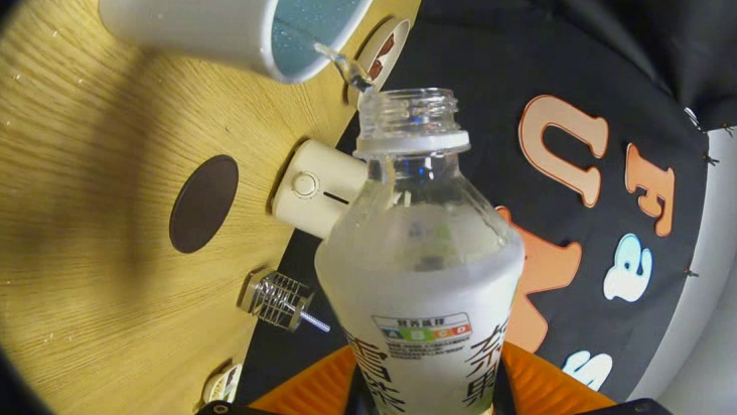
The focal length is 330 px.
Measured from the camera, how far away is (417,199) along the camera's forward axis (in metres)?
0.082

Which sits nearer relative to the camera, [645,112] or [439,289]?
[439,289]

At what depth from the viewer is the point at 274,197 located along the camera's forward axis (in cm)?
44.2

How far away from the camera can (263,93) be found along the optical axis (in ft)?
0.979

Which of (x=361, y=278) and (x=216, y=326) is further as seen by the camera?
(x=216, y=326)

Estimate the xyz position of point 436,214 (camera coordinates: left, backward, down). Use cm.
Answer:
(-1.7, -8.0, 0.2)

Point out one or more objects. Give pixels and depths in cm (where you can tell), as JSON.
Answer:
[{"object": "bottle", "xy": [422, 281], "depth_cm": 7.1}, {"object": "wooden table", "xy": [74, 229]}]

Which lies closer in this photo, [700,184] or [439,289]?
[439,289]

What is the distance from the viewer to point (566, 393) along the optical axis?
77 mm

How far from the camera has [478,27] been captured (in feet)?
2.433

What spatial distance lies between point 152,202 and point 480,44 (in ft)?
2.789

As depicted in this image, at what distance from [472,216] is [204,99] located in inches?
9.01

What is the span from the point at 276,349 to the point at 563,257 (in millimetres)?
736

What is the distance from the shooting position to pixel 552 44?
75.1cm

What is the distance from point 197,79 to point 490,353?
25.0cm

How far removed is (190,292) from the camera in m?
0.313

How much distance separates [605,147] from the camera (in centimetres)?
75.7

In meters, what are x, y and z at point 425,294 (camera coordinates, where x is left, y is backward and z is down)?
(-0.012, -0.070, 0.022)
